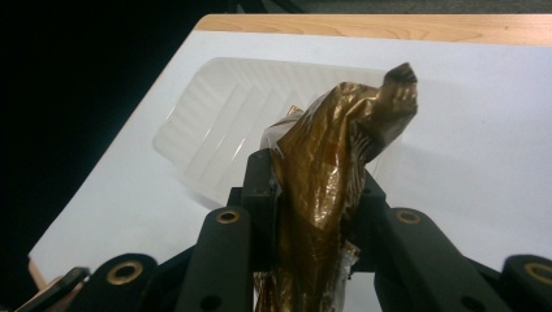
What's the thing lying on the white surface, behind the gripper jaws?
It's a translucent ribbed plastic tray.
Could you estimate how far point [59, 269] is from the camera in cm? Round it. Reply in plain English.
It's roughly 42 cm from the lens.
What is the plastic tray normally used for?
Holding food or small items
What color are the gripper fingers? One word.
Black
